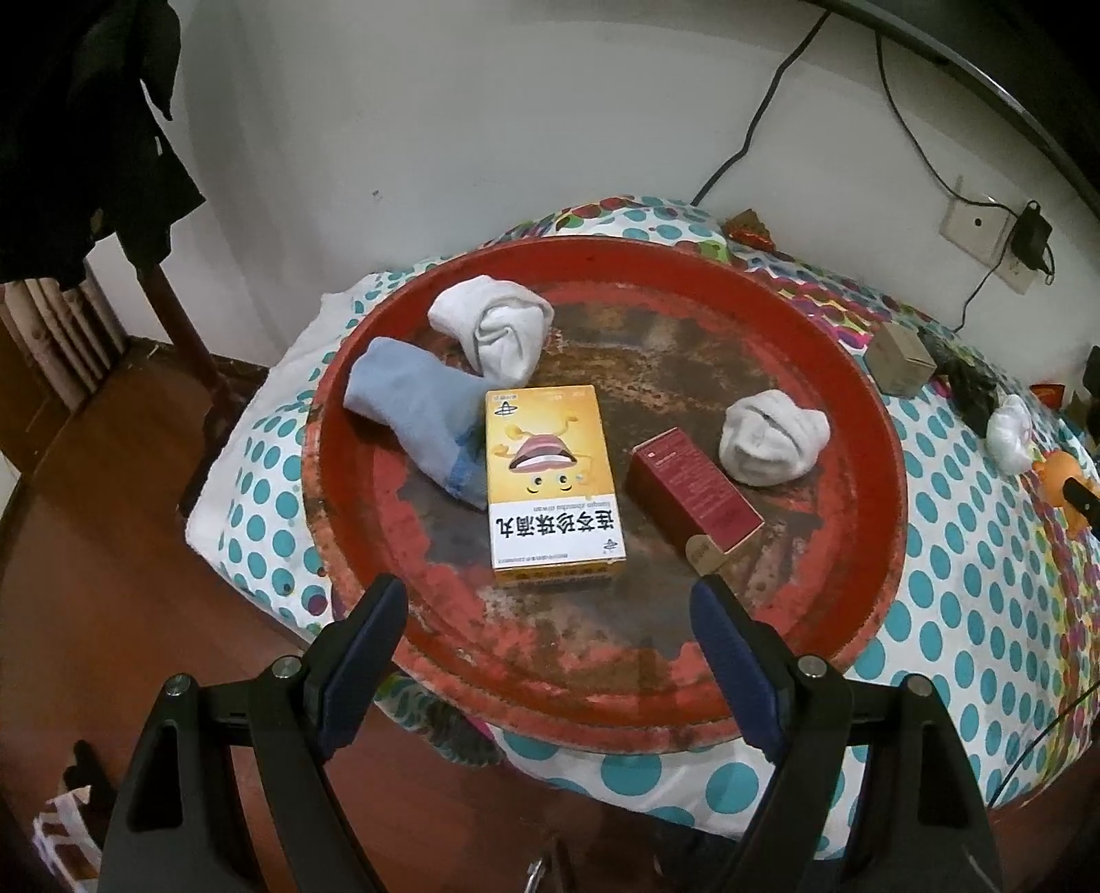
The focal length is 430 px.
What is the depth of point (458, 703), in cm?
11.7
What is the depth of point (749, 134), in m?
0.30
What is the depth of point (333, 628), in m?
0.08
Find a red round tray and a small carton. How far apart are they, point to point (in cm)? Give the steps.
Red round tray: pixel (670, 333), depth ≈ 28.3 cm
Small carton: pixel (555, 522), depth ≈ 16.3 cm
Gap in the image plane ≈ 14.4 cm
Depth gap = 28.3 - 16.3 = 12.0 cm
Distance = √(gap in the image plane² + depth gap²) = √(14.4² + 12.0²) = 18.7 cm
